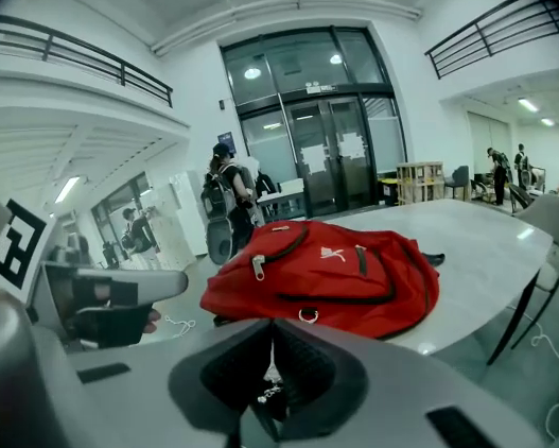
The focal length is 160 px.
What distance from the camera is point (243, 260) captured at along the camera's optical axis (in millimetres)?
269

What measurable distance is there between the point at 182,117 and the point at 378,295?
153.96 inches

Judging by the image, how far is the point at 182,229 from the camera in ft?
9.545

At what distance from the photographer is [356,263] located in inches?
10.88

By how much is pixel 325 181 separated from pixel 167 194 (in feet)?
10.599

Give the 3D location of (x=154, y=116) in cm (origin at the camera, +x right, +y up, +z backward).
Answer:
(-188.6, 171.7, -185.4)

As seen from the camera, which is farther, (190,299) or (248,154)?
(248,154)

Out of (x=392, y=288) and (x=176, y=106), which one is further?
(x=176, y=106)

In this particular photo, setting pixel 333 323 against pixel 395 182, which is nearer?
pixel 333 323

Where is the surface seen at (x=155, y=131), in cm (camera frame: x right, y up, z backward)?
(-193.7, 153.1, -199.1)

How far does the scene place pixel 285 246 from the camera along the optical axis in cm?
29.1

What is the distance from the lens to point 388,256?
0.335 m

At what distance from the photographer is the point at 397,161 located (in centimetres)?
316.6

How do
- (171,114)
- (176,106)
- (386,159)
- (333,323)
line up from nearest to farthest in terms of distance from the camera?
(333,323) → (171,114) → (176,106) → (386,159)

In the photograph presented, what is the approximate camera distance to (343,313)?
23.1 centimetres

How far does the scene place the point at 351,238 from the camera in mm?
390

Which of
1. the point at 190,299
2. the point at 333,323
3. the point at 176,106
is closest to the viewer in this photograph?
the point at 333,323

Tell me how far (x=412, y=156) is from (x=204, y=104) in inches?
175.09

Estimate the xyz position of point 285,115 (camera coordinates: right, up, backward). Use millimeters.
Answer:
(144, 2219, -2983)

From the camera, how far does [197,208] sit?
2.808 m

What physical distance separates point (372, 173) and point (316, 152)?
131.3 centimetres

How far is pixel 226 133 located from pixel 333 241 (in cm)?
324.1

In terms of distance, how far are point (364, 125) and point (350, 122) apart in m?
0.311
